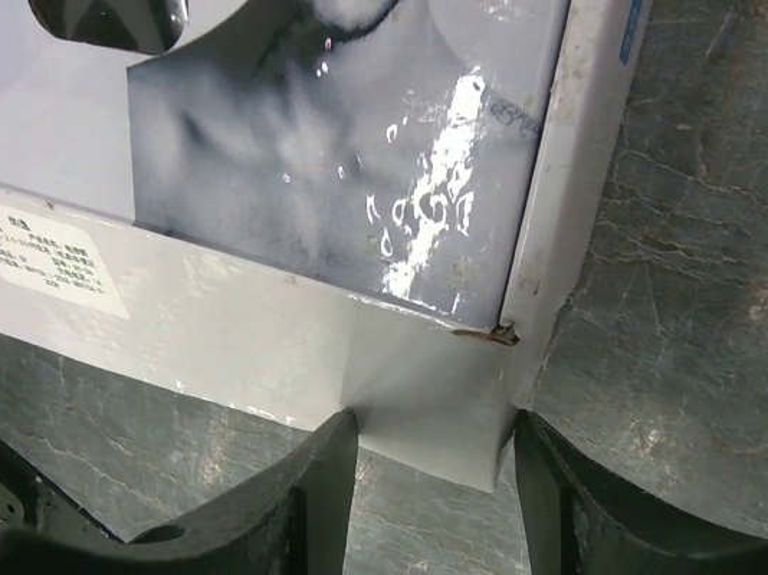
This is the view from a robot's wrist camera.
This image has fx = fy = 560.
1. Do I correct left or right to get aligned with the box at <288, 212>? Tell me briefly.
Left, as far as I can tell.
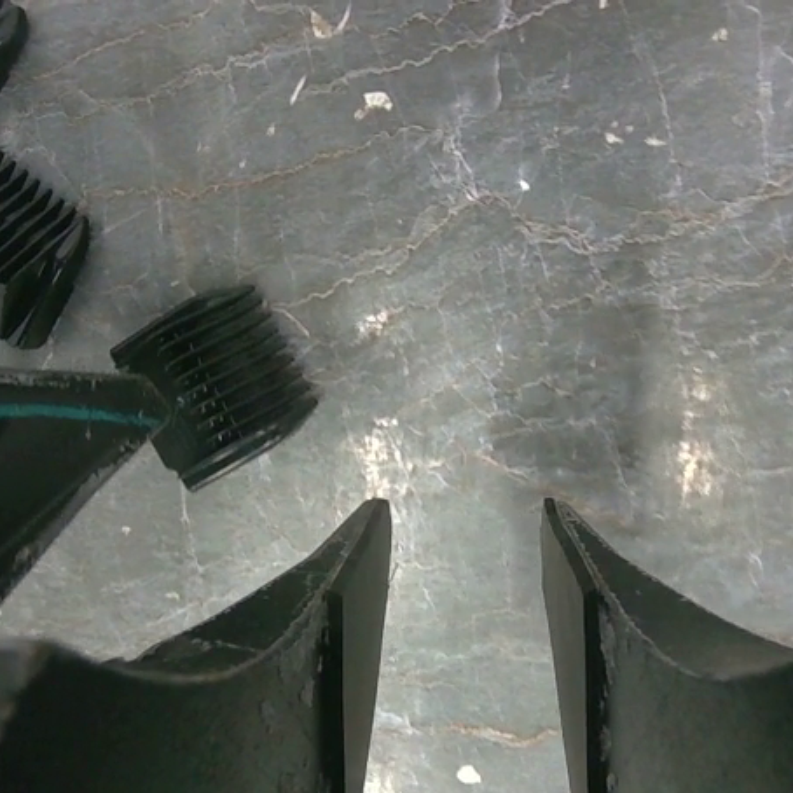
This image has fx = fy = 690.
2. Do I correct left or right to get aligned with the small black comb guard at <2, 243>? Tell me briefly.
Left, as far as I can tell.
